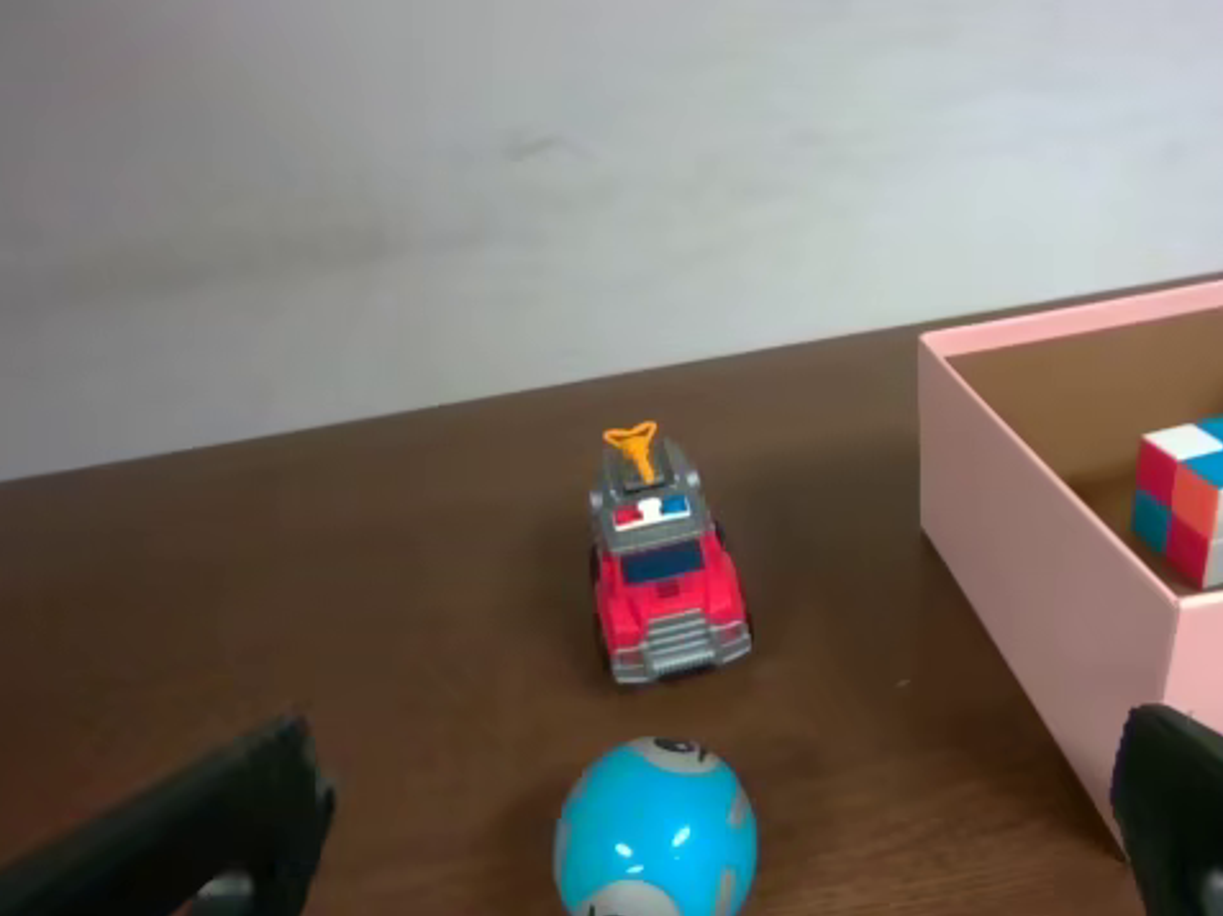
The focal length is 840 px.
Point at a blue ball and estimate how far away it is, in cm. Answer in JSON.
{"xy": [655, 830], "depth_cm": 22.7}
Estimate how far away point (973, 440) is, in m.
0.32
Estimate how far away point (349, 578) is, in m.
0.45
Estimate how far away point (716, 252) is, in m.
0.60
